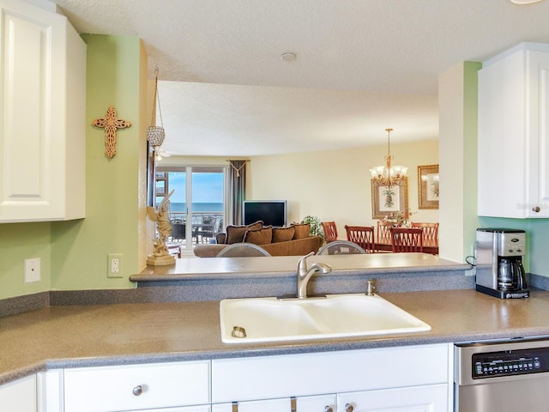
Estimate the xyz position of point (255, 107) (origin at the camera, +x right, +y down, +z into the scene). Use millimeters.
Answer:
(-223, -1133, 3738)

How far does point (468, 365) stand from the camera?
1246 mm

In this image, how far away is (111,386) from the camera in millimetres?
1083

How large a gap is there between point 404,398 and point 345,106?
10.0 ft

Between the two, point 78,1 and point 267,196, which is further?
point 267,196

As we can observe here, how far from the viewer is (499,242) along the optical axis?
5.66 feet

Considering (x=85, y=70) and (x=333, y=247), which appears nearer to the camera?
(x=85, y=70)

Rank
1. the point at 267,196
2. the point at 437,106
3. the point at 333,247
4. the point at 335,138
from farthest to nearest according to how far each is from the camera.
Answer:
the point at 267,196 > the point at 335,138 > the point at 437,106 > the point at 333,247

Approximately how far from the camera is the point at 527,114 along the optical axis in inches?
64.7

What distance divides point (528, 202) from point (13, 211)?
90.7 inches

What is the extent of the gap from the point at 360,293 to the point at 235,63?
1.51 meters

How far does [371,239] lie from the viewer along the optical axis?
4707 mm

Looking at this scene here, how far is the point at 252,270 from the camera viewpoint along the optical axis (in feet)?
5.80

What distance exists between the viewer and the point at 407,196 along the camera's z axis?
5.91m

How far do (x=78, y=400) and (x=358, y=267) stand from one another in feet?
4.61

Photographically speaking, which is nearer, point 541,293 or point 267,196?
point 541,293

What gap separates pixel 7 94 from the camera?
3.96ft

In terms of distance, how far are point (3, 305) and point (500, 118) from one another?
263 cm

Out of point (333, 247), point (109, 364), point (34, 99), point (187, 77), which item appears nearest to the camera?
point (109, 364)

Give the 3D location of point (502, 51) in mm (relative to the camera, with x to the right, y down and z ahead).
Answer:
(1257, -854, 1788)

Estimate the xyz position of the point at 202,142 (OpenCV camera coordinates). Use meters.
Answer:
(-1.30, -1.14, 5.86)

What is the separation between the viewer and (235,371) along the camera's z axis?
1.14m

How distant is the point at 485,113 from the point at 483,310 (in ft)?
3.62
